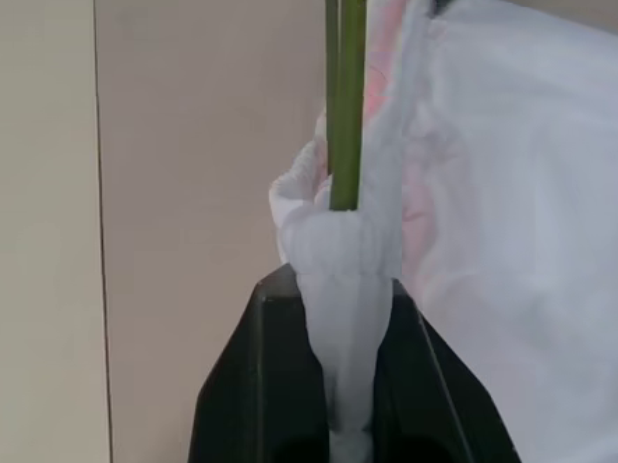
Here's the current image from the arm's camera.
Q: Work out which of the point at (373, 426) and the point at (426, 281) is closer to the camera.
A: The point at (373, 426).
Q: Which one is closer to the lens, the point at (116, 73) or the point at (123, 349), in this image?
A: The point at (123, 349).
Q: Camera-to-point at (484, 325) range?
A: 21 cm.
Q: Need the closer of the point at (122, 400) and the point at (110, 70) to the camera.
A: The point at (122, 400).
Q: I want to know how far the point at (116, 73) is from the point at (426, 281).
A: 24 cm.
